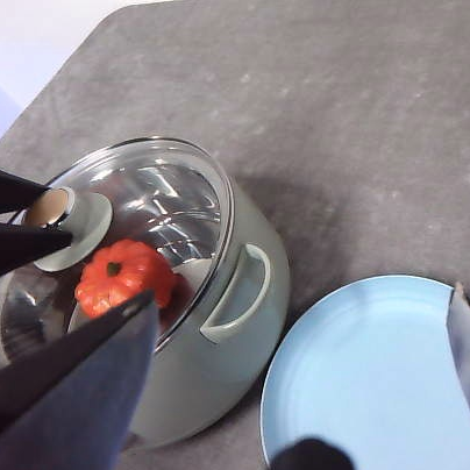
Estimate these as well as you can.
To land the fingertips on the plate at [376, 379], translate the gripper 5.8 cm to the right, 20.9 cm down and 22.1 cm forward.
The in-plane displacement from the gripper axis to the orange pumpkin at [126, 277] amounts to 14.6 cm to the left and 14.3 cm down.
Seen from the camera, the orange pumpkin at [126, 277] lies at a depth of 43.4 cm.
